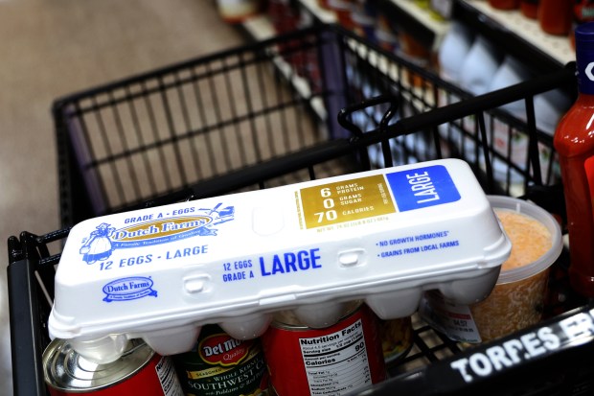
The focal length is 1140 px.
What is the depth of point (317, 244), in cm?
70.1
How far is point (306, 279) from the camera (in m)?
0.707
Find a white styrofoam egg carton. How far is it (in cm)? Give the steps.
Position in the image: (275, 259)
Opposite edges: (57, 293), (497, 221)
Apparent size = √((497 − 57)² + (293 − 221)²) = 446 px
Physical size ≈ 27.7 cm
Distance = focal length × physical size / apparent size = 1140 × 27.7 / 446 = 70.8 cm
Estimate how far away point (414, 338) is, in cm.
83.6
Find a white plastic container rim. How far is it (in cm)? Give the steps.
Position in the image: (545, 221)
Opposite edges: (523, 199), (536, 272)
Apparent size = √((536 − 523)² + (272 − 199)²) = 74 px
Physical size ≈ 5.3 cm
Distance = focal length × physical size / apparent size = 1140 × 5.3 / 74 = 81.6 cm
